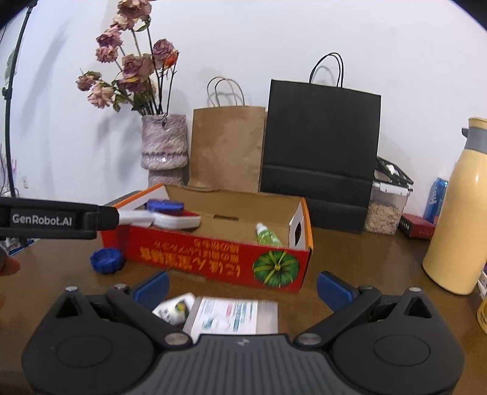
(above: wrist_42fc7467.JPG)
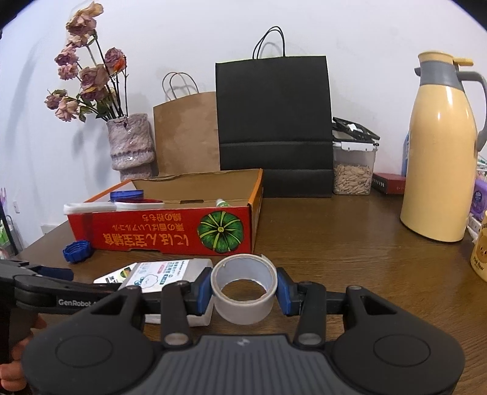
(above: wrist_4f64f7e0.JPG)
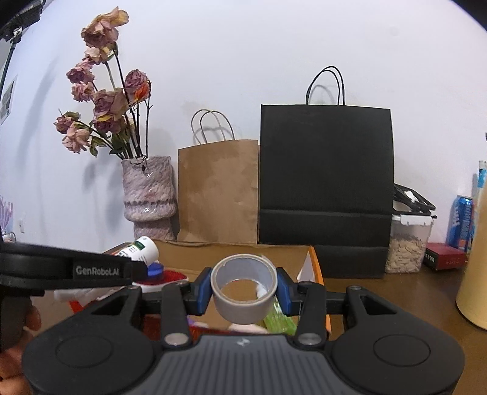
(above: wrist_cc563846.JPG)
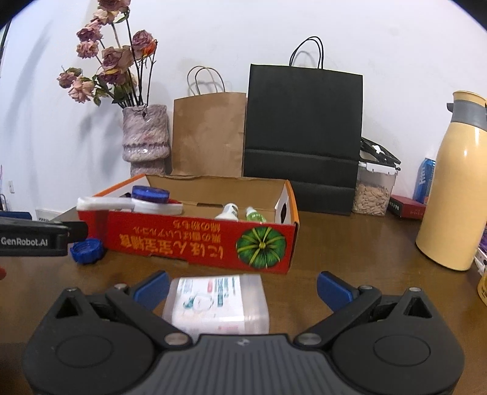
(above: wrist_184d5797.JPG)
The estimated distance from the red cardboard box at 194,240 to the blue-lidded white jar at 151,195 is 12.1 centimeters.
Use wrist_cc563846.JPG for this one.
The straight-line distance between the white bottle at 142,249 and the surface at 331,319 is 25.5 centimeters.
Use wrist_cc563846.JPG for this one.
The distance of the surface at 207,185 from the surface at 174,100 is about 26.6 centimeters.
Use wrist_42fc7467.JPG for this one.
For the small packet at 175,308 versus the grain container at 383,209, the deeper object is the grain container.
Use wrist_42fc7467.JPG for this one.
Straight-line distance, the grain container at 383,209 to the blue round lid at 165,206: 46.9 centimeters.
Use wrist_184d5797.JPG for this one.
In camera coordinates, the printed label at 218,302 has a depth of 17.0 centimeters.
